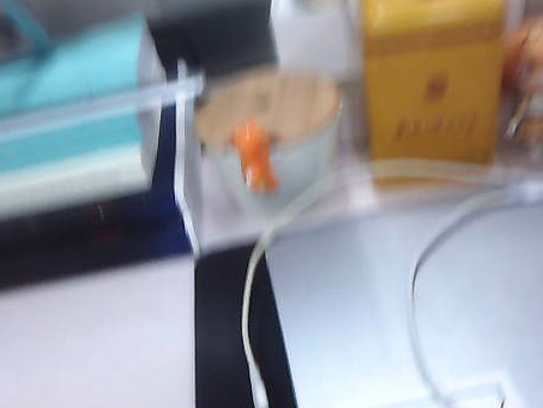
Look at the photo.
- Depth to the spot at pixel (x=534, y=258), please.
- 12.2in.
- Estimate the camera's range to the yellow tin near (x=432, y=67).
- It's roughly 13.8in from the lens.
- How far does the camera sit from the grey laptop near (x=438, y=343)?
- It's roughly 10.9in from the lens.
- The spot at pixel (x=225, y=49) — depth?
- 23.5in or so.
